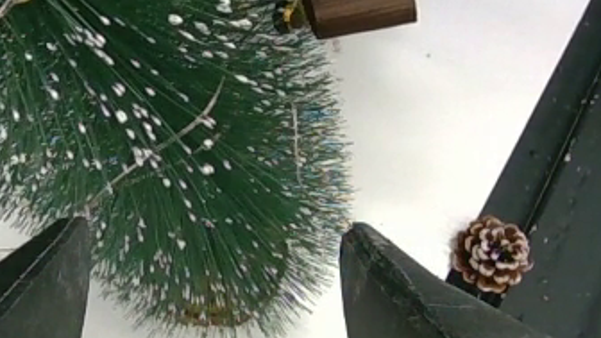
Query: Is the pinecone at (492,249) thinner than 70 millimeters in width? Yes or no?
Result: Yes
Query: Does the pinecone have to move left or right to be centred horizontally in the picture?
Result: left
